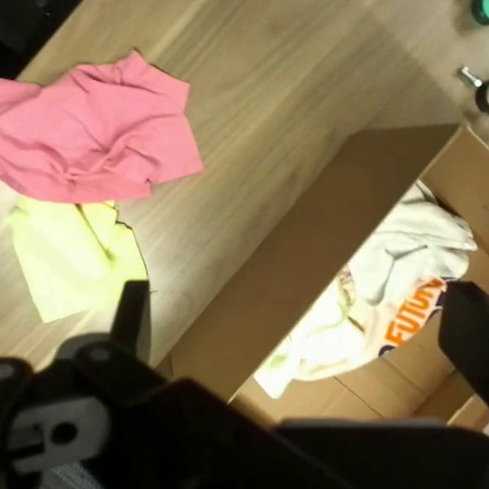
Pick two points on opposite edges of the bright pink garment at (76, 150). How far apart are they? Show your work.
Physical span ≈ 16.4 cm
Edge pixels: (65, 76), (84, 202)
Span in the image = √((84 − 65)² + (202 − 76)²) = 127 px
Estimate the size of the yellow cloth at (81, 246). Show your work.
Physical span ≈ 15.9 cm
Edge pixels: (22, 269), (130, 229)
Span in the image = √((130 − 22)² + (269 − 229)²) = 115 px
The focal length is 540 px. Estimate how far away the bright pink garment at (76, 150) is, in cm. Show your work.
Distance from the camera = focal length × physical span ÷ span in the image = 540 × 16.4 ÷ 127 = 69.7 cm
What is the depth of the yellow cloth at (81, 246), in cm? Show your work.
Distance from the camera = focal length × physical span ÷ span in the image = 540 × 15.9 ÷ 115 = 74.7 cm
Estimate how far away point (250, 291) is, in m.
0.68
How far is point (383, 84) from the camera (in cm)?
75.9
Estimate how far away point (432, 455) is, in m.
0.09
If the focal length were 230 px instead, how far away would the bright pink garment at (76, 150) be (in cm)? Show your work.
Distance from the camera = focal length × physical span ÷ span in the image = 230 × 16.4 ÷ 127 = 29.7 cm
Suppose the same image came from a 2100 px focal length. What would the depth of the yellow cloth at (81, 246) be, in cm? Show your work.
Distance from the camera = focal length × physical span ÷ span in the image = 2100 × 15.9 ÷ 115 = 290.3 cm
